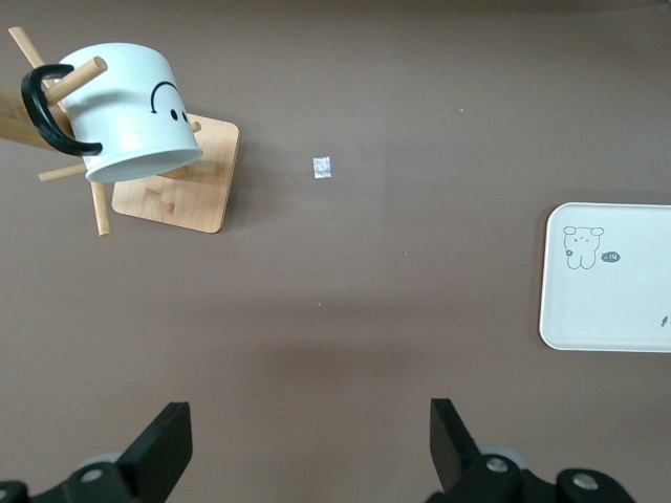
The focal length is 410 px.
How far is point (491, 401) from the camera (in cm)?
62.1
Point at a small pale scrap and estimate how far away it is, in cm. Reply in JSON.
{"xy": [320, 162], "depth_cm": 58.8}
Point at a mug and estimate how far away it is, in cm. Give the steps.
Position in the image: (129, 119)
Edge pixels: (45, 140), (177, 90)
Size in the image = √((177 − 45)² + (140 − 90)²) = 141 px
Physical size ≈ 10.5 cm
Depth = focal length × physical size / size in the image = 410 × 10.5 / 141 = 30.5 cm
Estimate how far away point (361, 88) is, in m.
0.579
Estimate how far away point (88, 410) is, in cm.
62.1
